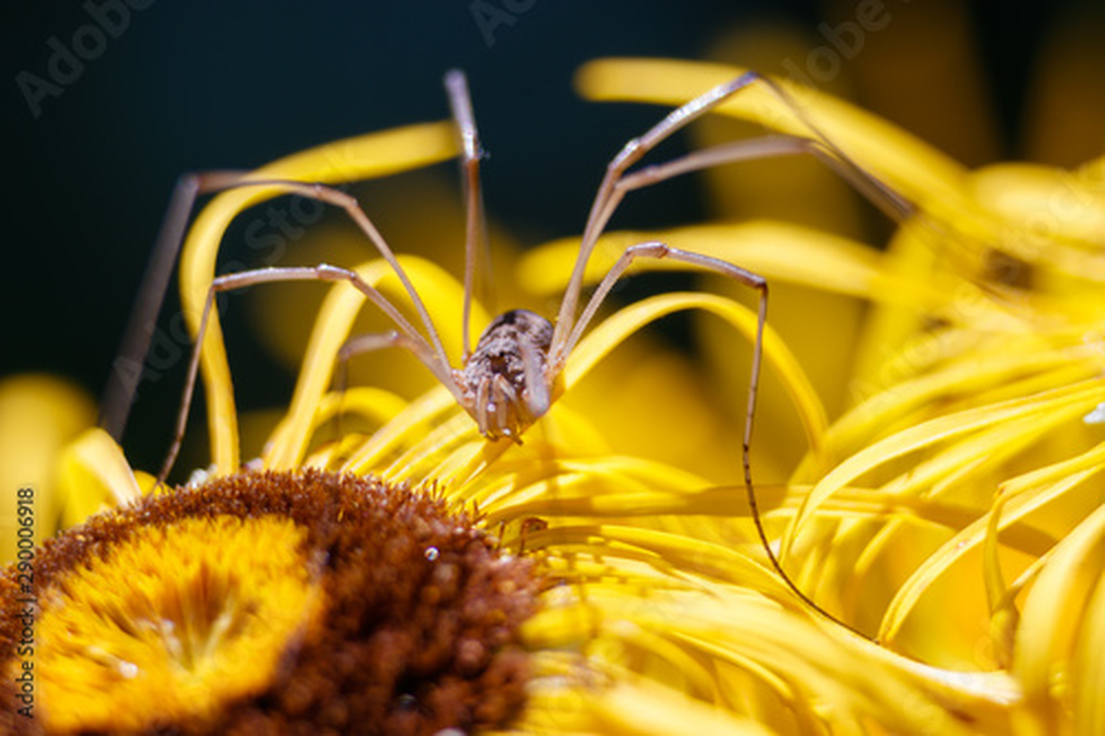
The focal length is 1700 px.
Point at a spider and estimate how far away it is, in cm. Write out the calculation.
Location: (513, 337)
Edges: (129, 337), (904, 211)
Apparent size = sqrt((904 - 129)^2 + (337 - 211)^2) = 785 px
Actual size: about 3.4 cm
Distance from the camera = focal length * actual size / apparent size = 1700 * 3.4 / 785 = 7.4 cm
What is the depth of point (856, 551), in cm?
6.1
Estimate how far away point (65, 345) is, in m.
0.09
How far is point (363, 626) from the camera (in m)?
0.05
